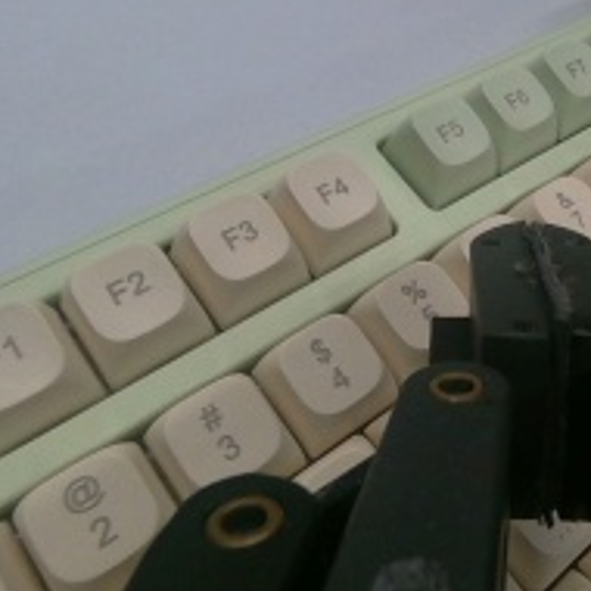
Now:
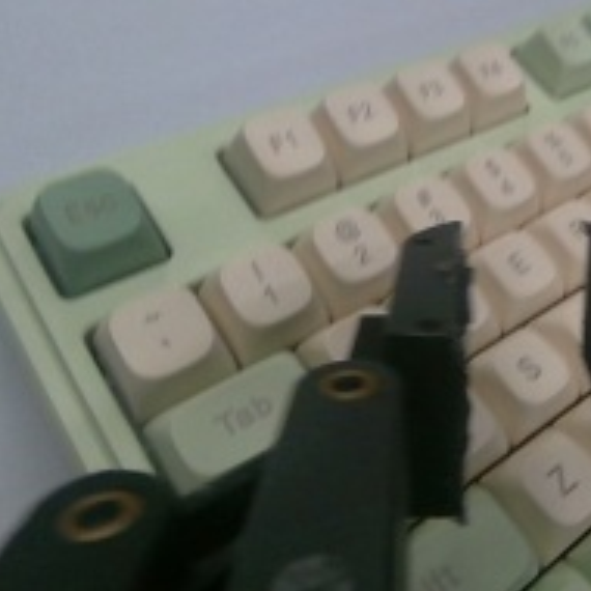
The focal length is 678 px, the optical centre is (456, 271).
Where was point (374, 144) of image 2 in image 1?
[148, 333]
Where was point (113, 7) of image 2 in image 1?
out of view
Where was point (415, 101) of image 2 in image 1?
[214, 255]
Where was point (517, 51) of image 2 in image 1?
[386, 144]
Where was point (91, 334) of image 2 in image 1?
out of view
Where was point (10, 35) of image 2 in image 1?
out of view
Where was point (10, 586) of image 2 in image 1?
on the gripper
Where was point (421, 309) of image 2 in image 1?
on the gripper
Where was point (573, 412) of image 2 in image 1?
out of view
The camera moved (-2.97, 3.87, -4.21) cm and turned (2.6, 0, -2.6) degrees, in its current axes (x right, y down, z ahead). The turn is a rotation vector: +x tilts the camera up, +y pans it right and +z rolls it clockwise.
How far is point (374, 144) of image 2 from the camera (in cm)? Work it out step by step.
In image 1: (148, 333)
Lens distortion: small
Without the rotation = (148, 333) rotated by (-2.6, 0, 2.6) degrees = (143, 350)
Shift in x = 143 - 374 = -231 px
Pixels from centre = 143 - 456 = -313 px
Depth = (focal length × move right - pixels from centre × move ahead) / shift = (678 × (-2.97) - (-313) × (-4.21)) / (-231) = (-2013.66 - 1317.73) / (-231) = -3331.39 / (-231) = 14.4 cm
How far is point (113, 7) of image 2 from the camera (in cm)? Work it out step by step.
In image 1: out of view, so can't triangulate
Depth by eye ≈ 20.7 cm
